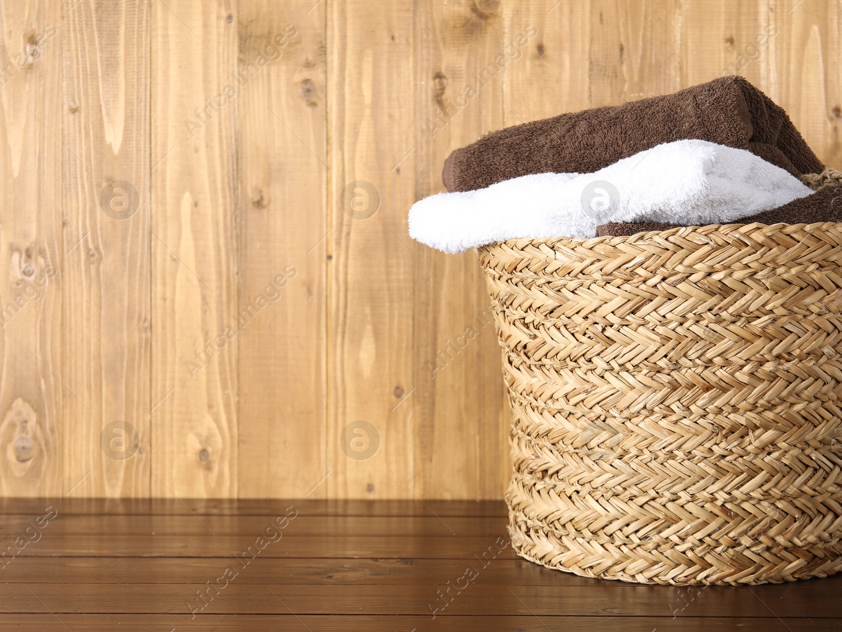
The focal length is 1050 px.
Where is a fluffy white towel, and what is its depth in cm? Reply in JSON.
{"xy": [610, 198], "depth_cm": 86.5}
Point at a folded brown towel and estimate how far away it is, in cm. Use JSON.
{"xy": [636, 134], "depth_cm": 91.7}
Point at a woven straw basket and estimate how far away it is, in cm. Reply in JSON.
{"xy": [703, 396], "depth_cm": 85.2}
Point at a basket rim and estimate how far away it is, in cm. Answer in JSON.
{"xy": [693, 229], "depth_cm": 83.8}
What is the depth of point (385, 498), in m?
1.21
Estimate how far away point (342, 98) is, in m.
1.20
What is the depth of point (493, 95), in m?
1.20
